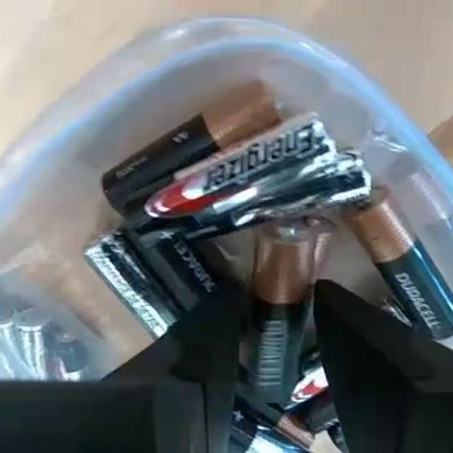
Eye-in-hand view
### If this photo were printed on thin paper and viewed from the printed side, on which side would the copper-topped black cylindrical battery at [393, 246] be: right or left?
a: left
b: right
b: right

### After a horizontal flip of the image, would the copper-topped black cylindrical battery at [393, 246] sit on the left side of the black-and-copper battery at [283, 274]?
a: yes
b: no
a: yes

